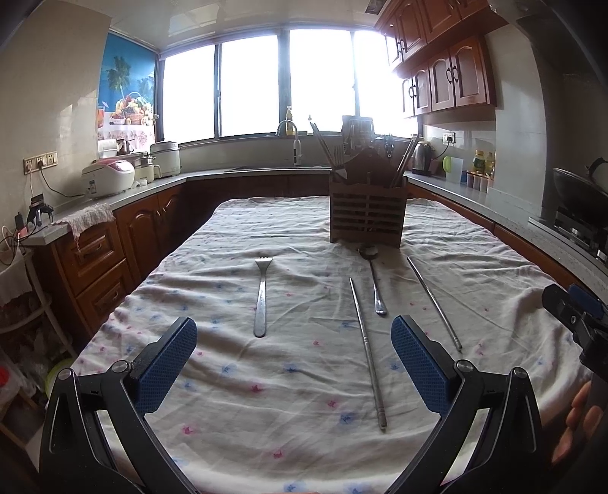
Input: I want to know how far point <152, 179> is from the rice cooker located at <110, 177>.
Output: Around 434 mm.
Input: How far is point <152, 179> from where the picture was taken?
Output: Around 1385 mm.
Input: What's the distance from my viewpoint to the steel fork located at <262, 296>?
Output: Around 292 mm.
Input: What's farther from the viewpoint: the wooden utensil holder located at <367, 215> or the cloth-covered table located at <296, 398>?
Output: The wooden utensil holder.
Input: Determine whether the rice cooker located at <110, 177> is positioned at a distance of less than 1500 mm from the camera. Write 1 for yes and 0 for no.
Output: 1
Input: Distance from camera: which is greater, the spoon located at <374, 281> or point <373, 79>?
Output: Point <373, 79>.
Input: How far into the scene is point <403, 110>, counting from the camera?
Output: Around 1618 mm.
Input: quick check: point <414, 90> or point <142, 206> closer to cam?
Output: Point <142, 206>.
